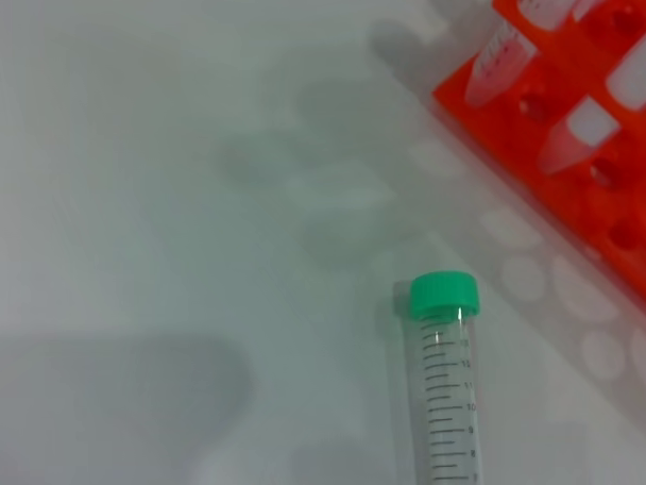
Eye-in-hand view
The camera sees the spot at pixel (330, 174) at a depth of 225 mm.
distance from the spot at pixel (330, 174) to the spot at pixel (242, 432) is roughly 91 mm
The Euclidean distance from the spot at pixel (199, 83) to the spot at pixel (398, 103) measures 74 mm.
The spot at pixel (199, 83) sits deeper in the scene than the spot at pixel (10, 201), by 33 mm.
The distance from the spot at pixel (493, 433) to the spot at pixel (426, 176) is 91 mm.
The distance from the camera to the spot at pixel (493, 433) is 205 mm.
